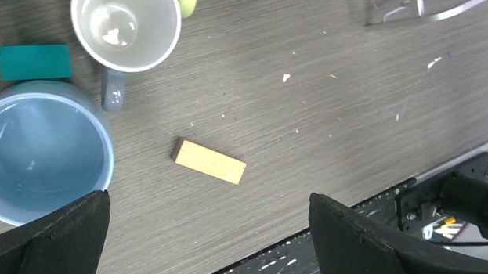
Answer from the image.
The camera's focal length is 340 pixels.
[request] With image rows numbered from the top starting at zero, is the row number of the wooden block at (196, 157) smaller than that of the teal block at (27, 62)?
[reply] No
[request] Which edge should a side-to-side scan start from, right or left, if the light blue cup is meant to come after the wooden block at (196, 157)?
[reply] Right
[request] A tight bounding box around the wooden block at (196, 157) must grow to also include the teal block at (27, 62). Which side edge has to be pushed outward, the left or right one?
[reply] Left
[request] If a printer prints this photo starting from its bottom edge, which of the teal block at (27, 62) or the wooden block at (196, 157) gets printed first?
[reply] The wooden block
[request] If the gripper needs to reach the light blue cup, does it go right or left from the camera's viewpoint?
[reply] Left
